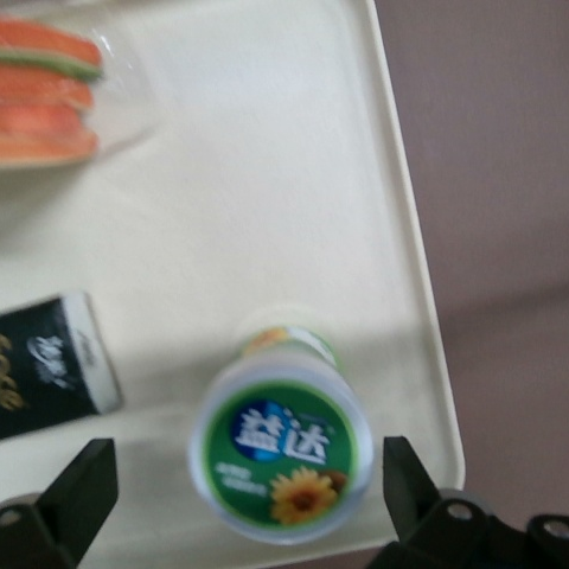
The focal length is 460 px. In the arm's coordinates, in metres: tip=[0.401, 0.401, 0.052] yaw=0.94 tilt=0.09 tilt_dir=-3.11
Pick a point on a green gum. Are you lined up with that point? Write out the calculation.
Green gum: at (280, 445)
Spot straight below the gripper: (254, 442)
Error right in the image ≈ 0.011 m
Error up in the image ≈ 0.009 m
Image right, in the arm's axes = (cos(yaw), sin(yaw)) = (cos(0.94), sin(0.94)) = (0.590, 0.808)
Image up, in the arm's axes = (-sin(yaw), cos(yaw)) = (-0.808, 0.590)
Move = error right × image right + error up × image up = 0.011 × (0.590, 0.808) + 0.009 × (-0.808, 0.590) = (-0.001, 0.014) m
Goal = tip + move = (0.401, 0.401) + (-0.001, 0.014) = (0.400, 0.415) m
Distance to move = √((-0.001)² + 0.014²) = 0.014 m
Lined up (within 0.02 m)? 0.014 < 0.02, so yes
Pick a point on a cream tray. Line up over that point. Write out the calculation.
Cream tray: at (289, 178)
Spot straight below the gripper: (254, 442)
Error right in the image ≈ 0.011 m
Error up in the image ≈ 0.098 m
Image right, in the arm's axes = (cos(yaw), sin(yaw)) = (cos(0.94), sin(0.94)) = (0.590, 0.808)
Image up, in the arm's axes = (-sin(yaw), cos(yaw)) = (-0.808, 0.590)
Move = error right × image right + error up × image up = 0.011 × (0.590, 0.808) + 0.098 × (-0.808, 0.590) = (-0.073, 0.067) m
Goal = tip + move = (0.401, 0.401) + (-0.073, 0.067) = (0.328, 0.468) m
Distance to move = √((-0.073)² + 0.067²) = 0.099 m
Lined up before the move (within 0.02 m)? 0.099 ≥ 0.02, so no
